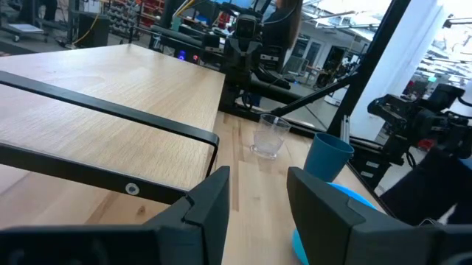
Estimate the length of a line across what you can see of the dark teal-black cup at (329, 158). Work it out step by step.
Physical span ≈ 7.5 cm
Endpoints: (310, 149), (344, 165)
Apparent span = √((344 − 310)² + (165 − 149)²) = 38 px
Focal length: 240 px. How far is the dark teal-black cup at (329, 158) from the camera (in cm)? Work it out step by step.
Distance from the camera = focal length × physical span / apparent span = 240 × 7.5 / 38 = 47.4 cm
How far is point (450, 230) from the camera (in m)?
0.035
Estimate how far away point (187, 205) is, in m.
0.069
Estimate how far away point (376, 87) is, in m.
3.832
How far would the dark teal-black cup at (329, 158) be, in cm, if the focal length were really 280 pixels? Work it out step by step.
Distance from the camera = focal length × physical span / apparent span = 280 × 7.5 / 38 = 55.3 cm
